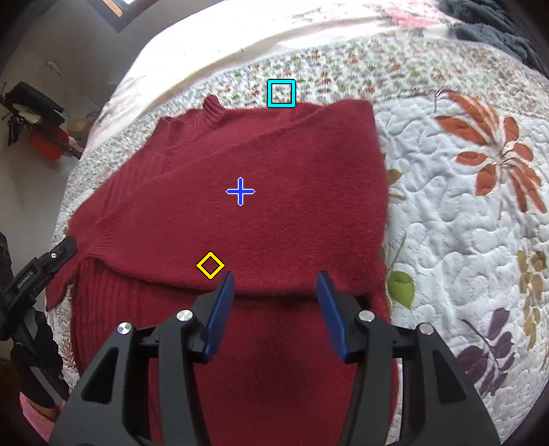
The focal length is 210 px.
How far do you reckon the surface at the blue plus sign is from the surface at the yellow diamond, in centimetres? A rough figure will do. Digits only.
7

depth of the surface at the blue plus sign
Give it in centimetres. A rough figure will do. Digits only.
19

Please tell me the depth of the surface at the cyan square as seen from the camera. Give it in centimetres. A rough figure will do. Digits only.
24

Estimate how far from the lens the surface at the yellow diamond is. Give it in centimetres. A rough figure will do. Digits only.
17

